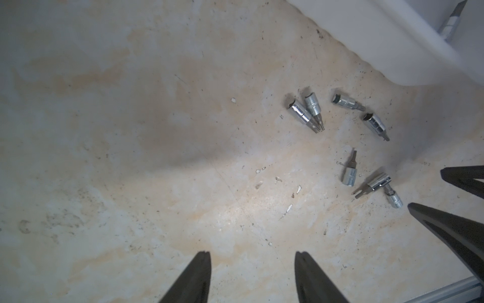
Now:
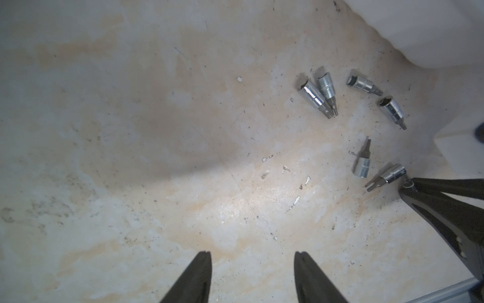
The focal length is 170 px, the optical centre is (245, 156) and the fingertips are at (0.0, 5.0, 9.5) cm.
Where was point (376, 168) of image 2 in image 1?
[363, 176]
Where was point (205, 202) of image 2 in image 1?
[203, 211]
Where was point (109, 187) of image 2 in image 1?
[116, 199]
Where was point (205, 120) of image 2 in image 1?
[203, 137]
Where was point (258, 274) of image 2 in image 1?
[255, 278]
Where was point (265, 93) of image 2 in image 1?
[257, 111]
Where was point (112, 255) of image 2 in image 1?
[118, 262]
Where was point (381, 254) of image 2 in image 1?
[373, 258]
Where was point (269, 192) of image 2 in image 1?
[263, 201]
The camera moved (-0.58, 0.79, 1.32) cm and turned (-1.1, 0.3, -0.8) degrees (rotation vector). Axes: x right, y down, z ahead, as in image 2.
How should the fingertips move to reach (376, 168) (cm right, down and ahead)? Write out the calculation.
In image 1: (363, 176)
Lens distortion: small
With the camera's turn undone = (363, 176) rotated by (1.1, -0.3, 0.8) degrees = (361, 174)
Shift in x = 361 - 376 = -15 px
Pixels from centre = 361 - 245 = 116 px
Depth = (focal length * move right - pixels from centre * move ahead) / shift = (170 * (-0.58) - 116 * 1.32) / (-15) = (-98.6 - 153.12) / (-15) = -251.72 / (-15) = 16.8 cm
Right of the camera = (x - centre x) * depth / focal length = (376 - 245) * 16.8 / 170 = 12.9 cm
Down from the camera = (y - centre y) * depth / focal length = (168 - 156) * 16.8 / 170 = 1.2 cm
Offset = (right, down, depth) - fingertips = (12.9, 1.2, 16.8) - (0.0, 5.0, 9.5) = (12.9, -3.8, 7.3) cm
Would closing now pinch that exact spot? no
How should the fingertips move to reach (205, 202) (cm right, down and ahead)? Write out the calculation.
In image 1: (203, 211)
Lens distortion: small
With the camera's turn undone = (203, 211) rotated by (1.1, -0.3, 0.8) degrees = (202, 207)
Shift in y = 207 - 202 = 5 px, too small to triangulate
Depth by eye ≈ 15.2 cm
Right of the camera ≈ -3.6 cm
Down from the camera ≈ 3.8 cm
Offset = (right, down, depth) - fingertips = (-3.6, 3.8, 15.2) - (0.0, 5.0, 9.5) = (-3.6, -1.2, 5.7) cm
Would closing now pinch that exact spot? no
